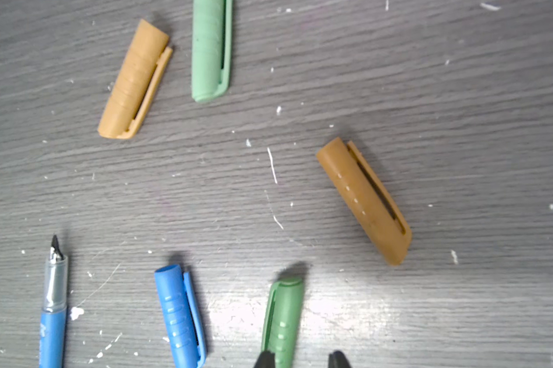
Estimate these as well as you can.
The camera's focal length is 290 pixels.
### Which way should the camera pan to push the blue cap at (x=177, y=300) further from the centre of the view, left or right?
right

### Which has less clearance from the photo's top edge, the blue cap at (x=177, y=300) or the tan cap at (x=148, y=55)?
the tan cap

